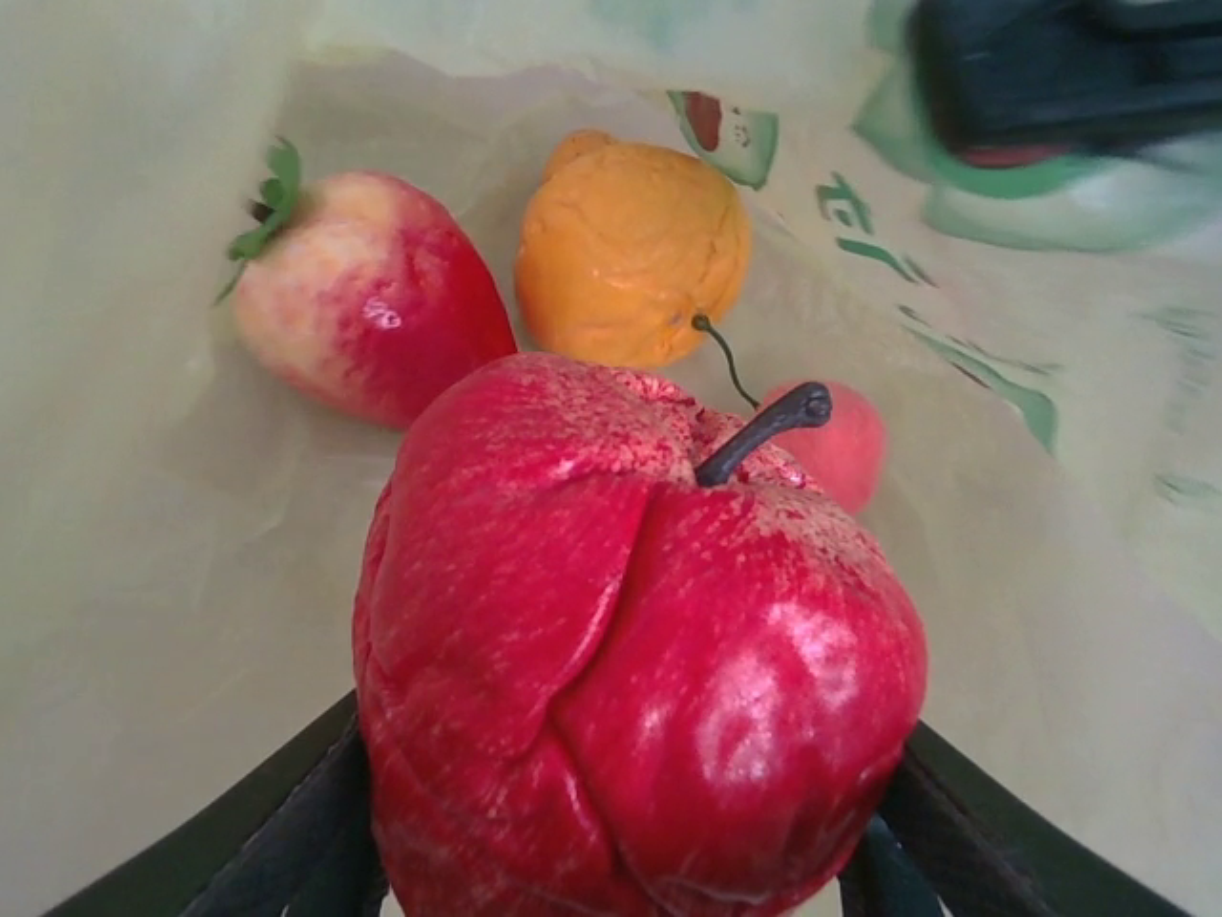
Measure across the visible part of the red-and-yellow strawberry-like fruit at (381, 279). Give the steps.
Physical size: about 5.4 cm
Edges: (332, 406), (417, 189)
Apparent size = sqrt((417 - 332)^2 + (406 - 189)^2) = 233 px
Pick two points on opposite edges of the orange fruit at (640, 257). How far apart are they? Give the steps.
Physical size: about 6.0 cm
Edges: (520, 228), (742, 283)
Apparent size = sqrt((742 - 520)^2 + (283 - 228)^2) = 229 px
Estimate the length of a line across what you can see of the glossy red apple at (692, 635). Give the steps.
Physical size: about 6.1 cm
Edges: (354, 635), (923, 635)
Apparent size = 923 - 354 = 569 px
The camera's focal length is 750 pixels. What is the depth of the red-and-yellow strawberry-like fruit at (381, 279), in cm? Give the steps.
Depth = focal length * physical size / apparent size = 750 * 5.4 / 233 = 17.4 cm
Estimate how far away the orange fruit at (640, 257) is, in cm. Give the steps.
Depth = focal length * physical size / apparent size = 750 * 6.0 / 229 = 19.7 cm
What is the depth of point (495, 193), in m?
0.250
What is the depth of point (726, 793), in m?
0.064
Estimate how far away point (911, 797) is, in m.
0.073
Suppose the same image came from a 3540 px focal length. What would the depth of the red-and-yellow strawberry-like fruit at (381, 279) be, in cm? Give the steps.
Depth = focal length * physical size / apparent size = 3540 * 5.4 / 233 = 82.0 cm
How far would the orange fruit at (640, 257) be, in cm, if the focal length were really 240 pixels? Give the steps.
Depth = focal length * physical size / apparent size = 240 * 6.0 / 229 = 6.3 cm
